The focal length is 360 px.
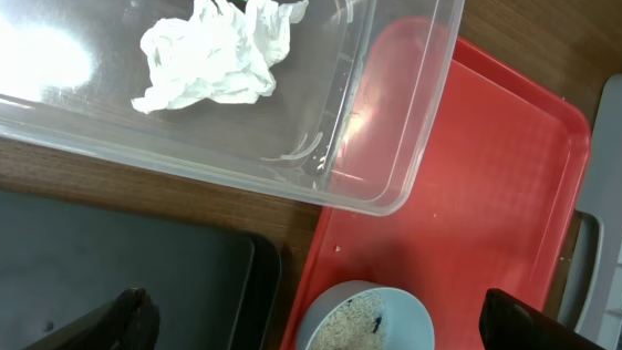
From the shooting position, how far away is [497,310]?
85 millimetres

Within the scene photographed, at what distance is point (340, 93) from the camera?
290 mm

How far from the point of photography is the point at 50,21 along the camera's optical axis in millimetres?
218

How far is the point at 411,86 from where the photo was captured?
206 mm

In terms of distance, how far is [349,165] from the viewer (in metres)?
0.272

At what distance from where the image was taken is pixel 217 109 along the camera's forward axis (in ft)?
0.845

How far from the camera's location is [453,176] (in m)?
0.343

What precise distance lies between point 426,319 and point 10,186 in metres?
0.312

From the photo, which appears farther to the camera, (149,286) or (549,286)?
(549,286)

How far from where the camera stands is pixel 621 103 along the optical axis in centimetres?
39.5

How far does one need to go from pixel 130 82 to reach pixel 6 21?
6.9 cm

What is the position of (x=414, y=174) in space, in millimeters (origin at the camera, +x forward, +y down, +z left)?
(198, 0, -57)

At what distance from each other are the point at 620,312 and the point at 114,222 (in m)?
0.483

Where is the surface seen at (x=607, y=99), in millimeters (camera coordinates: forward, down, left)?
(410, -89, -349)

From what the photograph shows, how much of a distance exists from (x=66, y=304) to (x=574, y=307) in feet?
1.660

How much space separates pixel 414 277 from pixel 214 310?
0.185 metres

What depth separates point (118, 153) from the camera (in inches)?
5.97

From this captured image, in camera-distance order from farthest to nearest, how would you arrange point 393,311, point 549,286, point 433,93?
point 549,286
point 393,311
point 433,93

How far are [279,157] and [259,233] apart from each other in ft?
0.198

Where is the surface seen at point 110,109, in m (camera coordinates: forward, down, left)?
(0.233, -0.042, 0.128)

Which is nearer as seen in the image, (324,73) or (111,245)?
(111,245)

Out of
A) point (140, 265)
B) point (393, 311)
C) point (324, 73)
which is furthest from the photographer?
point (393, 311)
